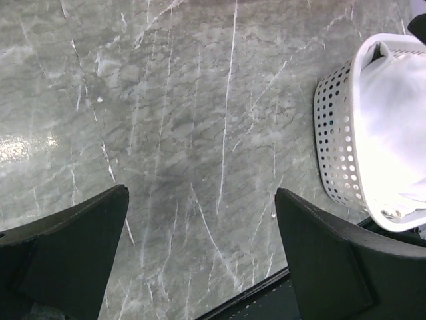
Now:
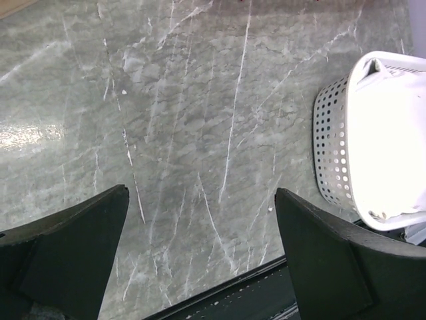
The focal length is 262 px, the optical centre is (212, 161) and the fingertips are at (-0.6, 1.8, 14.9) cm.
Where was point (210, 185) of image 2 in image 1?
[205, 195]
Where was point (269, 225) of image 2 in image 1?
[274, 233]
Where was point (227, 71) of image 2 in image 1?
[215, 67]
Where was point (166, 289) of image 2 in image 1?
[164, 314]
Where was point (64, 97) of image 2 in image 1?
[29, 110]
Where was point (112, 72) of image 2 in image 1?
[84, 78]
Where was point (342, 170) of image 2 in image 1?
[350, 168]
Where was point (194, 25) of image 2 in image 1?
[174, 18]
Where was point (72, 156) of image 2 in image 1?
[44, 177]
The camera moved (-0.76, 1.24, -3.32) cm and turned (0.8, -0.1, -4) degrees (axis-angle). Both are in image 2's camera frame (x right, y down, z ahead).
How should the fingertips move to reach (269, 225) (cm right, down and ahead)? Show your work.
Same point in image 1: (274, 233)
Lens distortion: small
With the camera's turn undone = (274, 233) rotated by (-0.8, 0.1, 4) degrees = (269, 241)
Shift in y = 241 − 225 = 16 px
Pixels from centre = 241 − 161 = 80 px
Depth = (focal length × move down − pixels from centre × move ahead) / shift = (262 × 1.24 − 80 × (-3.32)) / 16 = (324.88 − (-265.6)) / 16 = 590.48 / 16 = 36.9 cm
Right of the camera ≈ 8.2 cm
Down from the camera ≈ 9.1 cm
Offset = (right, down, depth) − fingertips = (8.2, 9.1, 36.9) − (-0.6, 1.8, 14.9) = (8.8, 7.3, 22.0) cm
Between the fingers? no
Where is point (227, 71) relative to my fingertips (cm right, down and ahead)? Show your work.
Same point in image 1: (215, 67)
Lens distortion: small
With the camera's turn undone = (215, 67) rotated by (-0.8, 0.1, 4) degrees = (222, 72)
Shift in x = 222 − 227 = -5 px, too small to triangulate
Estimated depth ≈ 34.3 cm
Right of the camera = (x − centre x) × depth / focal length = (227 − 212) × 34.3 / 262 = 2.0 cm
Down from the camera = (y − centre y) × depth / focal length = (71 − 161) × 34.3 / 262 = -11.8 cm
Offset = (right, down, depth) − fingertips = (2.0, -11.8, 34.3) − (-0.6, 1.8, 14.9) = (2.6, -13.6, 19.4) cm
Between the fingers? no
